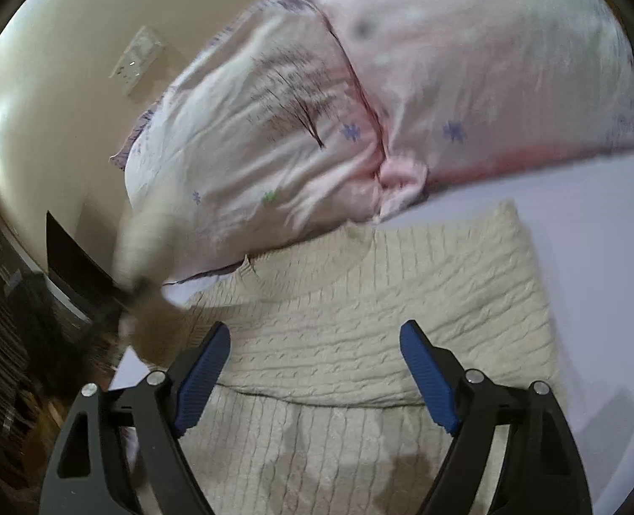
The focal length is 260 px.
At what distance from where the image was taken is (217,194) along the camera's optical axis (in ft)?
1.028

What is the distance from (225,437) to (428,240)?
263 mm

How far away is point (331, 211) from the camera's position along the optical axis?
0.298m

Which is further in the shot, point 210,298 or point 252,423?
point 210,298

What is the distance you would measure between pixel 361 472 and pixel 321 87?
357 millimetres

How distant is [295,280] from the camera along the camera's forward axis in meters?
0.275

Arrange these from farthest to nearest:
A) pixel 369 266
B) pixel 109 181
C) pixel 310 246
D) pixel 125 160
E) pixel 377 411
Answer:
pixel 109 181, pixel 125 160, pixel 310 246, pixel 369 266, pixel 377 411

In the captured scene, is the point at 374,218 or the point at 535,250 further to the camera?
the point at 374,218

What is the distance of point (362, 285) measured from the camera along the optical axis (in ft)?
0.744

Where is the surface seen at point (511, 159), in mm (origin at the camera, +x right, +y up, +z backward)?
(212, 107, -209)

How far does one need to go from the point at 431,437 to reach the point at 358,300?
0.128 meters

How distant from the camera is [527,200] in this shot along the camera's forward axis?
0.626 ft

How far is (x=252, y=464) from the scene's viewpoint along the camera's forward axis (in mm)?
151

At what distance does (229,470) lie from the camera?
15.2cm

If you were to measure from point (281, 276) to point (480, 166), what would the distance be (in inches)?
10.18

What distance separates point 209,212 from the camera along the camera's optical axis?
0.330 meters

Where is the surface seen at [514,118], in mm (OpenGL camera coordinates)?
(203, 144, -178)
